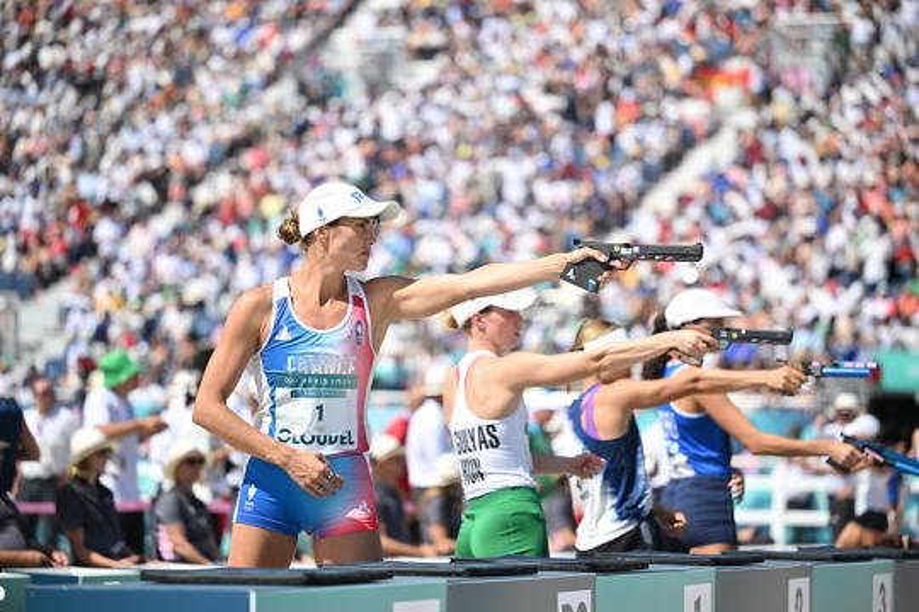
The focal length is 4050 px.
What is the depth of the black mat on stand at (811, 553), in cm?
1302.0
